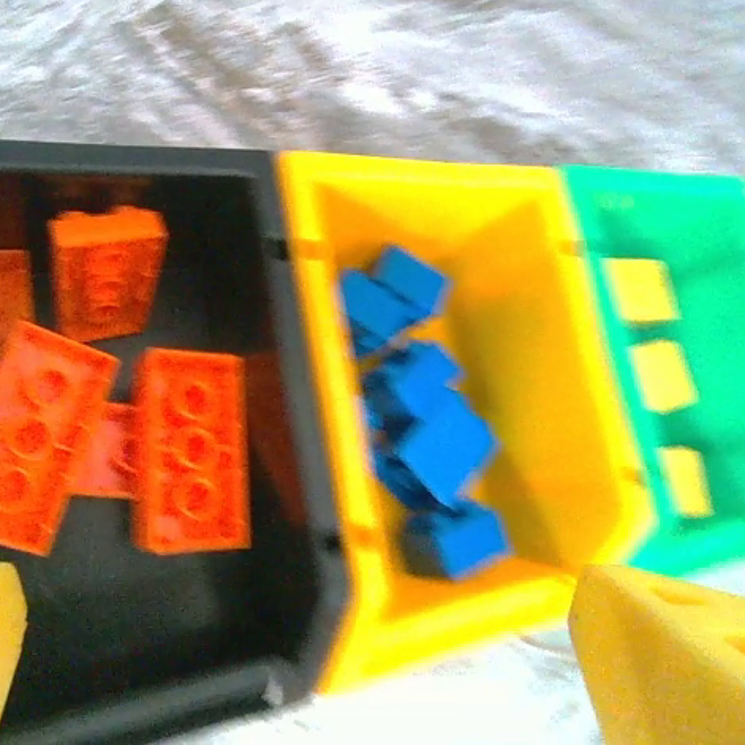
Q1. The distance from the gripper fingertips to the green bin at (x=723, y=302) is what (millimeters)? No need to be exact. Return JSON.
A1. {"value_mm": 302}

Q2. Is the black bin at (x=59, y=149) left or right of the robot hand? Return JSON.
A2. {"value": "left"}

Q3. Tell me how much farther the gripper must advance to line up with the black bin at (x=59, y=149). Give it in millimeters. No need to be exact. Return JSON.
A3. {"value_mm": 115}

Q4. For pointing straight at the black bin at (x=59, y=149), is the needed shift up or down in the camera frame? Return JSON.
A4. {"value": "up"}

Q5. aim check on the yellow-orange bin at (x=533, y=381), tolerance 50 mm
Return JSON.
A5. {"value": false}

